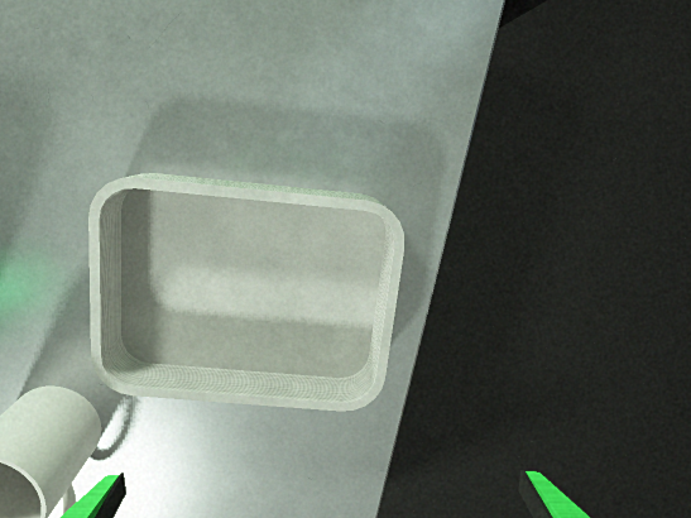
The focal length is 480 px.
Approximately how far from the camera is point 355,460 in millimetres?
424

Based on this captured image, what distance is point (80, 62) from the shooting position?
0.328 m

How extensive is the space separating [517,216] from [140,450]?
46.94 inches

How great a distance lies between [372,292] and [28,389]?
0.974ft

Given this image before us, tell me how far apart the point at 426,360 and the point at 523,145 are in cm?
66.9

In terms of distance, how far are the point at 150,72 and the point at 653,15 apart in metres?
1.393

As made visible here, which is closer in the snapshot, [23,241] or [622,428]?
[23,241]

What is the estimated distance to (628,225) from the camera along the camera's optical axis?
54.79 inches

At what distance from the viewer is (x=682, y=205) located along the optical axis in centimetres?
138.9

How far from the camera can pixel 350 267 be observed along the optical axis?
0.377 meters

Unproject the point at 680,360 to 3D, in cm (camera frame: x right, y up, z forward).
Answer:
(102.3, -31.2, 151.2)

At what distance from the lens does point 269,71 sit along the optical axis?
340mm

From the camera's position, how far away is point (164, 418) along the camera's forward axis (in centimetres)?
40.1

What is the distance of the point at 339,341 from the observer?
39.2 cm

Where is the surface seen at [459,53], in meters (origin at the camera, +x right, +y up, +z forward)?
(0.081, 0.147, 0.348)
